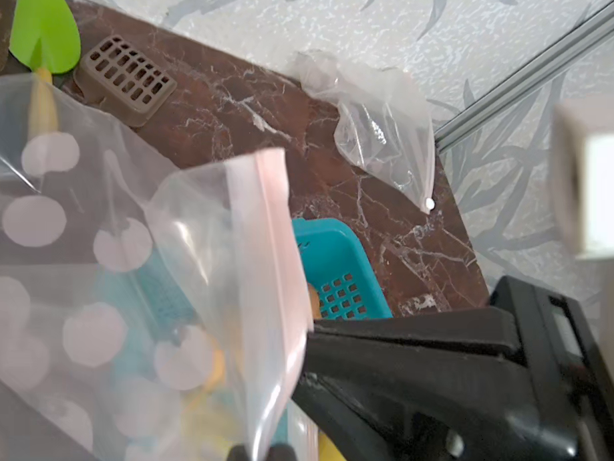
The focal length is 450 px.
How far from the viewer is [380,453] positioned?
16.1 centimetres

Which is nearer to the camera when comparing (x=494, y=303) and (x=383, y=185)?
(x=494, y=303)

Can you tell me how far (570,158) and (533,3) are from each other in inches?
29.62

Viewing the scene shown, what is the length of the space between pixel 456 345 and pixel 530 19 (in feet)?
2.500

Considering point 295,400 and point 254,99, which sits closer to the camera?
point 295,400

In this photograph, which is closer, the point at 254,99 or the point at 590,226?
the point at 590,226

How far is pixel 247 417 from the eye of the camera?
9.2 cm

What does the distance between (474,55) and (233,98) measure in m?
0.451

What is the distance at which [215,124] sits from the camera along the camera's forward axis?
54.4 centimetres

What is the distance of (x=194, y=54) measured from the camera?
0.570 m

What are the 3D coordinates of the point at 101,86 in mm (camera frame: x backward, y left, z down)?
(-433, 211, -137)

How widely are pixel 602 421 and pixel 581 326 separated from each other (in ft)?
0.142

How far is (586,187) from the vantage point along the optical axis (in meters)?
0.098

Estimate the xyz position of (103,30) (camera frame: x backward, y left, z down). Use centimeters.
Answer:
(-48.9, 23.6, -21.6)

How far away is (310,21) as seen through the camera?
642 mm

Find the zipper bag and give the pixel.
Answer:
(53, 267)

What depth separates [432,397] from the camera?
13.3 cm

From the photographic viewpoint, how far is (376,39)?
2.313ft
